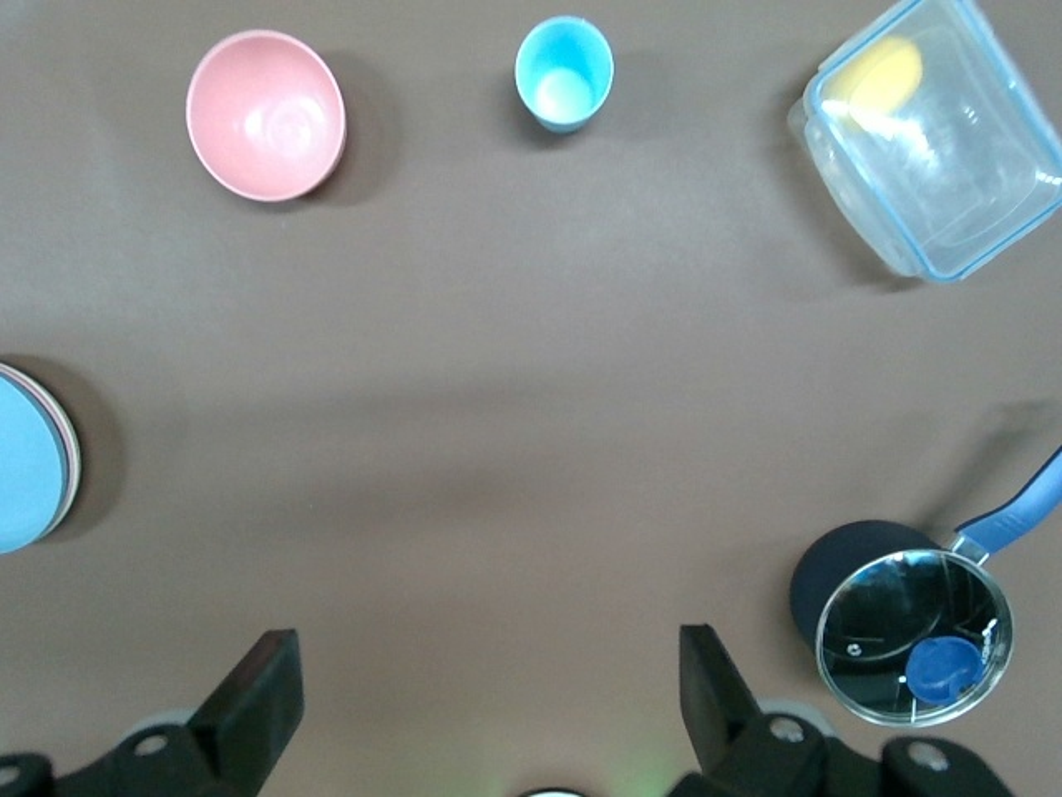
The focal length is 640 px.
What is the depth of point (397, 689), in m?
0.69
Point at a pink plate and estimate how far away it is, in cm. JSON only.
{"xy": [267, 120], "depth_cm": 58.3}
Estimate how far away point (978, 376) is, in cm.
60.1
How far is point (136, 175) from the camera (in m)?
0.61
